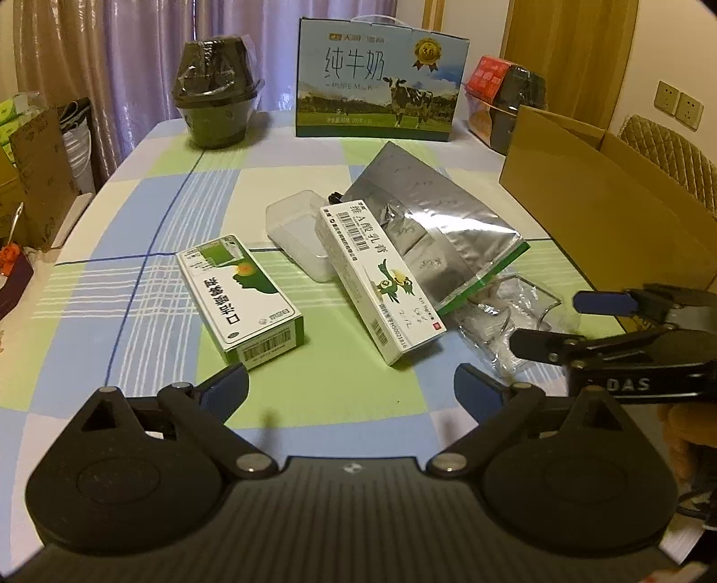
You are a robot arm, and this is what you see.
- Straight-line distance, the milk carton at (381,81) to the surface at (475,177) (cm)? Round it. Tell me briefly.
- Around 21 cm.
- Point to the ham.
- This photo doesn't show any ham.
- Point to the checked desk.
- (148,287)
